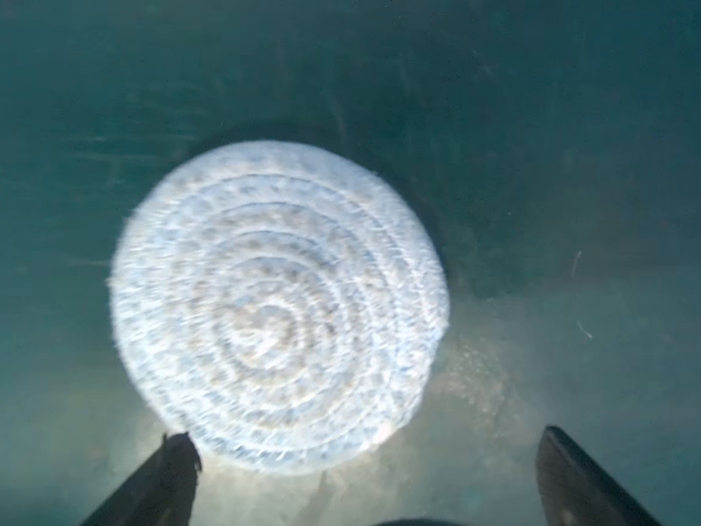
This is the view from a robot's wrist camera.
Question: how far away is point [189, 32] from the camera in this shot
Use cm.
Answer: 11.1

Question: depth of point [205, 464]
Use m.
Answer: 0.157

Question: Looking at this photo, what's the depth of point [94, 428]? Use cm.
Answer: 15.8

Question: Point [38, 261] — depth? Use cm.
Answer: 13.9

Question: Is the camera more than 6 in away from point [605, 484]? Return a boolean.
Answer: false

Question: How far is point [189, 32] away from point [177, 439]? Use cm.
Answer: 10.0

